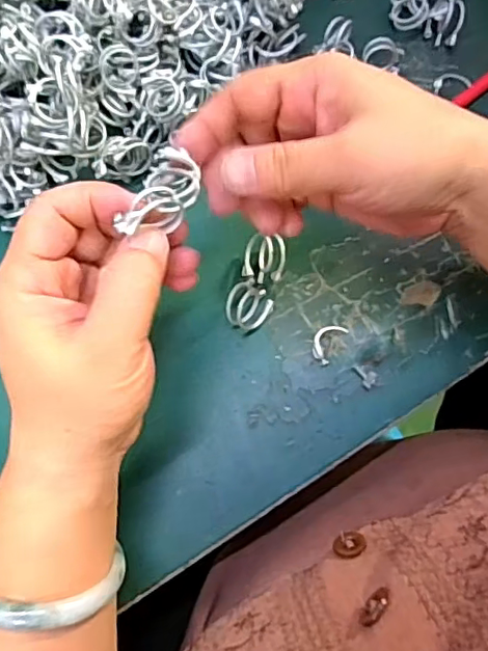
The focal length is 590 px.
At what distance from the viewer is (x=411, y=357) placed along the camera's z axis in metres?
0.318

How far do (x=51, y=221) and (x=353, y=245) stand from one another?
0.175m

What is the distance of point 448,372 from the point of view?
1.039 feet

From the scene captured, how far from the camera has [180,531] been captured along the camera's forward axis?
0.302 meters

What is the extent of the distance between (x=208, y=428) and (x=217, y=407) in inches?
0.46

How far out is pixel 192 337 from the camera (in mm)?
328

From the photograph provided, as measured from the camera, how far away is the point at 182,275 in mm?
251

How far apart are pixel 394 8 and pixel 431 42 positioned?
0.104 ft

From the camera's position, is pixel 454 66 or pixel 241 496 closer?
pixel 241 496

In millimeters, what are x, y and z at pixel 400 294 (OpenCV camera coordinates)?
(87, -18, 325)

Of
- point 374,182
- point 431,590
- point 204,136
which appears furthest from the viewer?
point 204,136

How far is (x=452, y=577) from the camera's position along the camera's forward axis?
7.61 inches

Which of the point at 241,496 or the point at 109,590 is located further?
the point at 241,496

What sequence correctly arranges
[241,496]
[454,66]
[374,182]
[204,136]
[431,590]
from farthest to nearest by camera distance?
[454,66]
[241,496]
[204,136]
[374,182]
[431,590]

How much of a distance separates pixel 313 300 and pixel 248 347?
0.044m

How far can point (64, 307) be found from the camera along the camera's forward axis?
226 millimetres

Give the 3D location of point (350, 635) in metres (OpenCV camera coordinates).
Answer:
(0.033, 0.096, 0.191)

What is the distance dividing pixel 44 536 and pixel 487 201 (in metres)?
0.212

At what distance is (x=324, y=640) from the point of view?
0.192m

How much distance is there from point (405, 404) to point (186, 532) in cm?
12.9

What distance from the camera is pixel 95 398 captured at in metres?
0.221

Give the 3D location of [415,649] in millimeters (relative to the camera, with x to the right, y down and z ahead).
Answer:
(50, 94, 180)
